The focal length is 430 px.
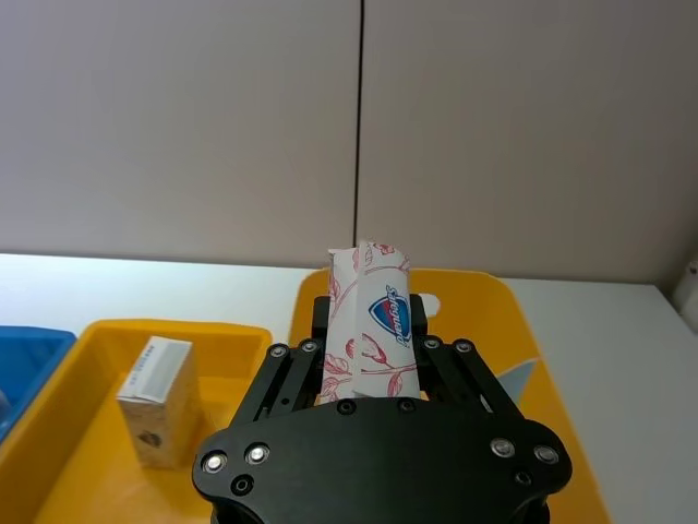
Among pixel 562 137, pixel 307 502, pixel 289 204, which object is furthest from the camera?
pixel 289 204

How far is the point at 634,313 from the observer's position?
52.7 centimetres

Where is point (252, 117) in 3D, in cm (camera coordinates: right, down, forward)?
(-10.3, -14.9, 44.5)

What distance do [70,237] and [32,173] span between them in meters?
0.096

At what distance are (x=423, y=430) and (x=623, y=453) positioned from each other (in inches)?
14.79

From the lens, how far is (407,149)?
0.454 m

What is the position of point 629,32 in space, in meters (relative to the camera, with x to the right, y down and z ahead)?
(0.247, -0.203, 0.376)

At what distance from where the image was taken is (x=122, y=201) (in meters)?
0.525

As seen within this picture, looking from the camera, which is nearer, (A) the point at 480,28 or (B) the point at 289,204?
(A) the point at 480,28

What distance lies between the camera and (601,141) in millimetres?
442

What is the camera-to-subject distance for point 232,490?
0.321 ft

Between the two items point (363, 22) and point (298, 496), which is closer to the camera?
point (298, 496)

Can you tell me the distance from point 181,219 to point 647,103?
1.736 ft

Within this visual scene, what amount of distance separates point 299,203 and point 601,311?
395mm

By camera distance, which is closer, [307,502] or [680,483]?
[307,502]

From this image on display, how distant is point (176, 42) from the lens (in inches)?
15.87

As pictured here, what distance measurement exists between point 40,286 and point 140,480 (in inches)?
12.67

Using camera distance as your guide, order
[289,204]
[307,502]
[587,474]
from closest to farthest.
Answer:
1. [307,502]
2. [587,474]
3. [289,204]

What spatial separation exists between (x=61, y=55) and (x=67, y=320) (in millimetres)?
288

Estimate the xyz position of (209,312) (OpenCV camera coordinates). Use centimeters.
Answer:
(-17.1, 6.3, 51.9)

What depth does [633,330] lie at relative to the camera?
0.505 meters

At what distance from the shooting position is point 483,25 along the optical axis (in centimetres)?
37.7

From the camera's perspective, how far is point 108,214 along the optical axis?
541 mm
